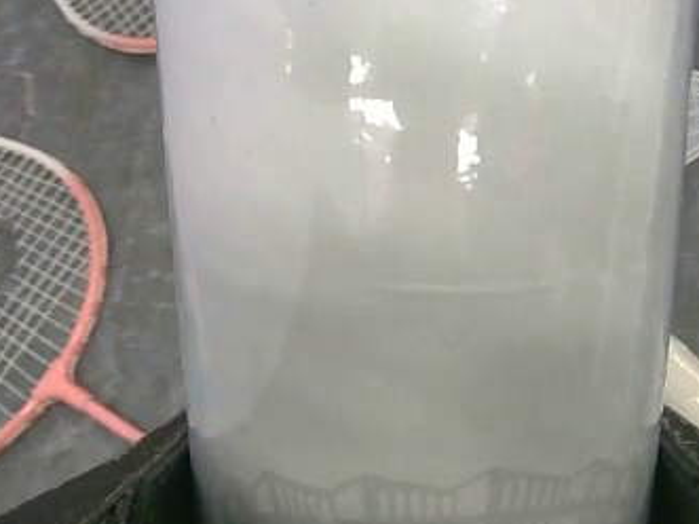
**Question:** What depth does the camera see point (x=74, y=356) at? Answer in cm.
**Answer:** 42 centimeters

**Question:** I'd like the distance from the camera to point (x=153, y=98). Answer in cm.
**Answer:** 49 centimeters

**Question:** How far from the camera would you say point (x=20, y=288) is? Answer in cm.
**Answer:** 45 centimeters

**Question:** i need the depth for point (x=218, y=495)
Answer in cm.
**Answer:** 10 centimeters

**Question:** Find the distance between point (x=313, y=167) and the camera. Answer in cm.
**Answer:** 8 centimeters

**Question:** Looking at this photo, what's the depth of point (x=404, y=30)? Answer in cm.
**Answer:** 8 centimeters

